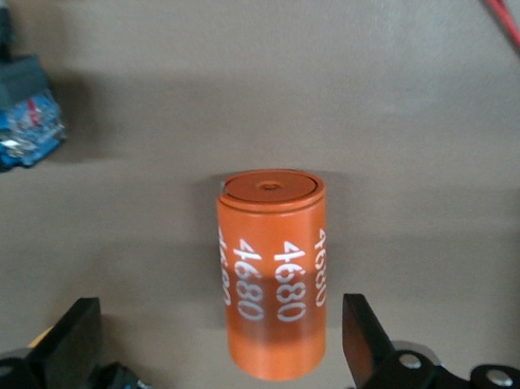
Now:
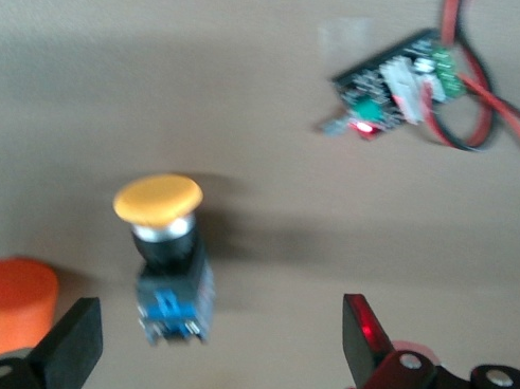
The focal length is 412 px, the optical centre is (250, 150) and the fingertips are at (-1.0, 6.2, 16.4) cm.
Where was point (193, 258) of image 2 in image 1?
[9, 60]
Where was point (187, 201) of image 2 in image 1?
out of view
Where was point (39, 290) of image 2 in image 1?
out of view
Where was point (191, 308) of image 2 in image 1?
[4, 119]
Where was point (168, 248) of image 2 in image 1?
out of view
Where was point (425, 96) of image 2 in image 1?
out of view
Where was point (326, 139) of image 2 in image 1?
out of view
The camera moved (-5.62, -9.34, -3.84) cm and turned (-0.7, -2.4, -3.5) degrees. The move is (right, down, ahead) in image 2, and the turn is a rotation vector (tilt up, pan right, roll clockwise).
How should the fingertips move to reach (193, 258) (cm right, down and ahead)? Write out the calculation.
In image 1: (9, 60)
Lens distortion: small
Corrected for the turn = (9, 60) rotated by (0.7, 2.4, 3.5) degrees = (37, 43)
Disparity in y = 43 - 258 = -215 px
Pixels from centre = 43 - 150 = -107 px
Depth = (focal length * move down - pixels from centre * move ahead) / disparity = (412 * (-9.34) - (-107) * (-3.84)) / (-215) = (-3848.08 - 410.88) / (-215) = -4258.96 / (-215) = 19.8 cm
Right of the camera = (x - centre x) * depth / focal length = (193 - 250) * 19.8 / 412 = -2.7 cm
Down from the camera = (y - centre y) * depth / focal length = (258 - 150) * 19.8 / 412 = 5.2 cm
From the fingertips = (right, down, depth) - fingertips = (-2.7, 5.2, 19.8) - (-1.0, 6.2, 16.4) = (-1.7, -1.0, 3.4) cm
Would closing now pinch that exact spot? no
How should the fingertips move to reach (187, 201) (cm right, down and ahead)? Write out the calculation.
In image 1: out of view, so can't triangulate
Estimated depth: about 18.7 cm
Right of the camera = (x - centre x) * depth / focal length = (187 - 250) * 18.7 / 412 = -2.9 cm
Down from the camera = (y - centre y) * depth / focal length = (201 - 150) * 18.7 / 412 = 2.3 cm
From the fingertips = (right, down, depth) - fingertips = (-2.9, 2.3, 18.7) - (-1.0, 6.2, 16.4) = (-1.9, -3.9, 2.3) cm
Would closing now pinch that exact spot? no
